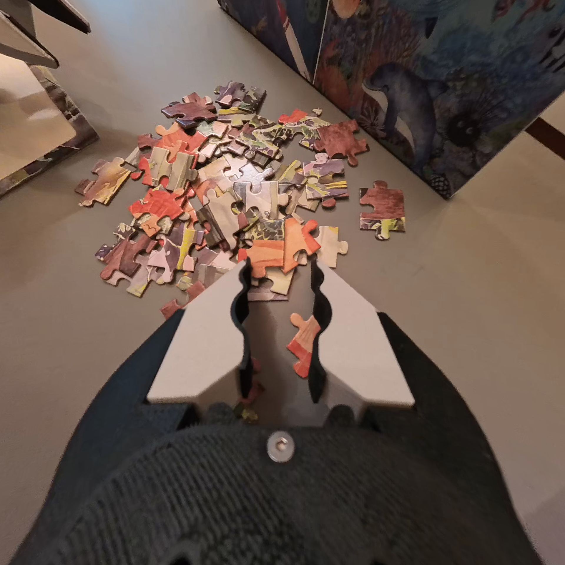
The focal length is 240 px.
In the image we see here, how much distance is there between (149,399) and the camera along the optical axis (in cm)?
6.2

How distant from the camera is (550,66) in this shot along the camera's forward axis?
10.5 centimetres

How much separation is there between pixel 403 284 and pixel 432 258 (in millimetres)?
29

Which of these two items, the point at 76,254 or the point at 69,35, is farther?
the point at 69,35

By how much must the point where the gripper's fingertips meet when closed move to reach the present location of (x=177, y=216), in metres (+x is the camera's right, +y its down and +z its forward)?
(-0.076, -0.033, 0.018)

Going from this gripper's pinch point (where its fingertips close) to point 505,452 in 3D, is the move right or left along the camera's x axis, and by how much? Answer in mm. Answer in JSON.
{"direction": "right", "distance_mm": 121}

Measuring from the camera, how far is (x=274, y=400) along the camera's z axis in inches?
5.51

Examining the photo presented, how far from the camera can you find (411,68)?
14.6 cm

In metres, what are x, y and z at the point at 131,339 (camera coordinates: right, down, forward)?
(-0.097, 0.036, 0.152)

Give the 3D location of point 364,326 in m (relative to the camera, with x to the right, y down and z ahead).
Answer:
(0.029, 0.016, 0.086)

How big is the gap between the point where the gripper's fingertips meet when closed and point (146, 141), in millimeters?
157

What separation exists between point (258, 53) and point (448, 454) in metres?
0.312

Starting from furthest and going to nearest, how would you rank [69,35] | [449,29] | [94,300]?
1. [69,35]
2. [94,300]
3. [449,29]

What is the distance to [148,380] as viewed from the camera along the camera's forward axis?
67mm

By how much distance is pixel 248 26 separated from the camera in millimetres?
228

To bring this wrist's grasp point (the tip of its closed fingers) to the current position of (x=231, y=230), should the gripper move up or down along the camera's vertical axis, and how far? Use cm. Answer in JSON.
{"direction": "up", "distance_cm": 2.2}

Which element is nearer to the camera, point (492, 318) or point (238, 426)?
point (238, 426)

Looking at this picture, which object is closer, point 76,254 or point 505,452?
point 505,452

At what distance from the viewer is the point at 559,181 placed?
0.175m

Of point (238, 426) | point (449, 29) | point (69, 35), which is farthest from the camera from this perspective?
point (69, 35)

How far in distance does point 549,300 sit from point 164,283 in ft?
0.825

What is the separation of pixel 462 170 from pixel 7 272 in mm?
319

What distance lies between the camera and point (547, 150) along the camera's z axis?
0.183m

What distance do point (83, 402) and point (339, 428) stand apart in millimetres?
165

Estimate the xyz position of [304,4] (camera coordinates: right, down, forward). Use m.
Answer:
(0.016, -0.205, 0.175)

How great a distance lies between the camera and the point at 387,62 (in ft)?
0.508

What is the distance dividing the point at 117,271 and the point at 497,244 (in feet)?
0.863
